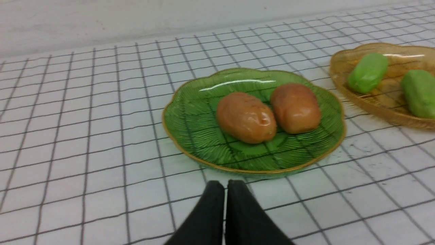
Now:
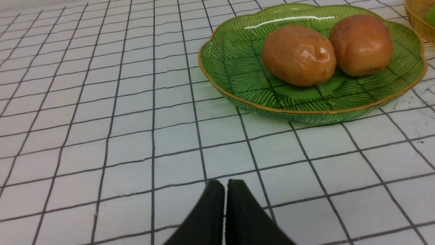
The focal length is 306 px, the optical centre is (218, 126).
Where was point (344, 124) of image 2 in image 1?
[287, 177]
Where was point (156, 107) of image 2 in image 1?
[126, 162]
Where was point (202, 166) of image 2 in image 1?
[171, 219]
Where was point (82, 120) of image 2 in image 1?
[57, 178]
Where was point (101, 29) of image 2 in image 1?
[67, 83]
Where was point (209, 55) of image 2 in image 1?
[171, 115]
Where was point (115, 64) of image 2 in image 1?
[83, 120]
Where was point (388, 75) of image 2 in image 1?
[321, 132]
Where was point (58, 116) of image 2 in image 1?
[33, 173]
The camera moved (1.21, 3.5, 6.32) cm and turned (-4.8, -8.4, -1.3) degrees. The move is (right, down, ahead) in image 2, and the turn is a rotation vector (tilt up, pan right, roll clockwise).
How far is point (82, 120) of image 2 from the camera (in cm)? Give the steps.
Same point in image 1: (57, 178)
Lens distortion: small
With the camera's turn undone = (57, 178) rotated by (4.8, 8.4, 1.3) degrees = (111, 147)
Shift in x = 111 - 82 = 29 px
Pixels from centre = 111 - 218 = -107 px
Depth = (focal length · move right - pixels from centre · move ahead) / shift = (306 · 1.21 - (-107) · 6.32) / 29 = (370.26 - (-676.24)) / 29 = 1046.5 / 29 = 36.1 cm
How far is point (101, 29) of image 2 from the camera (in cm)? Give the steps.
Same point in image 1: (67, 83)
Lens distortion: small
With the camera's turn undone = (67, 83) rotated by (4.8, 8.4, 1.3) degrees = (119, 57)
Shift in y = 57 - 29 = 28 px
Pixels from centre = 57 - 126 = -69 px
Depth = (focal length · move down - pixels from centre · move ahead) / shift = (306 · 3.5 - (-69) · 6.32) / 28 = (1071 - (-436.08)) / 28 = 1507.08 / 28 = 53.8 cm
